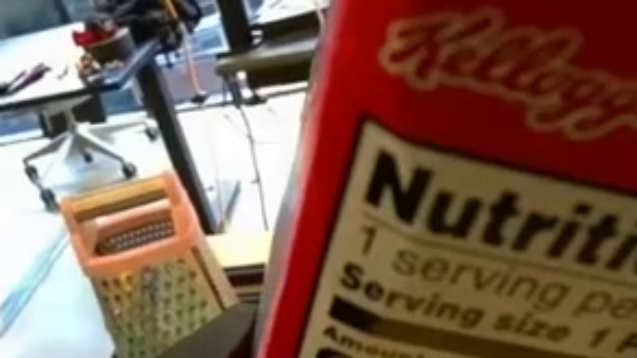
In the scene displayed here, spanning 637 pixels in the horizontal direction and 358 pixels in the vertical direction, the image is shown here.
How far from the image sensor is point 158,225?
2.223ft

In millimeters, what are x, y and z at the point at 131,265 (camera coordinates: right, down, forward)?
(-177, 82, 668)

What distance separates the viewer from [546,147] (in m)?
0.039

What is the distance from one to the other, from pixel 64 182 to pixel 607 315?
3.538m

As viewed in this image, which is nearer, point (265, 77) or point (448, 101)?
point (448, 101)

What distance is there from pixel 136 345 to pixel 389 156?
0.714 metres

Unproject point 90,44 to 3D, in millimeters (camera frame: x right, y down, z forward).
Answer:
(-690, -404, 2158)

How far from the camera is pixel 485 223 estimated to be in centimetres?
4.3

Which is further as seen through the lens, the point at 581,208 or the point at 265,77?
the point at 265,77

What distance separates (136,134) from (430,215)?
11.659 feet

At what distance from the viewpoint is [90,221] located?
675 millimetres

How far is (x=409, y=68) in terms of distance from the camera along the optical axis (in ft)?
0.122

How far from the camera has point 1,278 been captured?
2.787 meters

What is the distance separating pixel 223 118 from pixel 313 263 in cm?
337.5

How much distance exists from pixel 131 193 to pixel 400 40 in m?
0.664

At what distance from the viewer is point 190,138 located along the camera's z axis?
10.745 feet

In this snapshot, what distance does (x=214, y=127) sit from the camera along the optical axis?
3331 millimetres

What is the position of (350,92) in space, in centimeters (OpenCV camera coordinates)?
(0.2, -0.5, 4.0)

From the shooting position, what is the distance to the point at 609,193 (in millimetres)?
40
